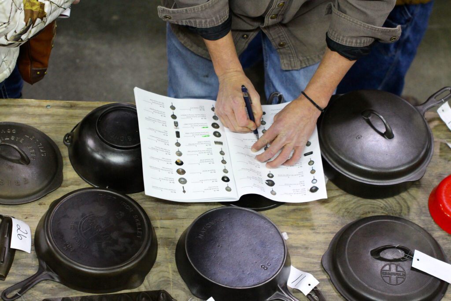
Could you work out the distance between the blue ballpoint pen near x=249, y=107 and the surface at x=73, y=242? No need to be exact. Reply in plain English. In the real scene, the blue ballpoint pen near x=249, y=107 and the surface at x=73, y=242 are separated by 0.5 metres, point to point.
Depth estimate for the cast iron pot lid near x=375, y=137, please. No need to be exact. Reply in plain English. The range from the camera to the cast iron pot lid near x=375, y=137 is 1.7 metres.
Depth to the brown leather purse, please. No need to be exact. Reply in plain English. In camera coordinates, the brown leather purse has a depth of 1.7 metres.
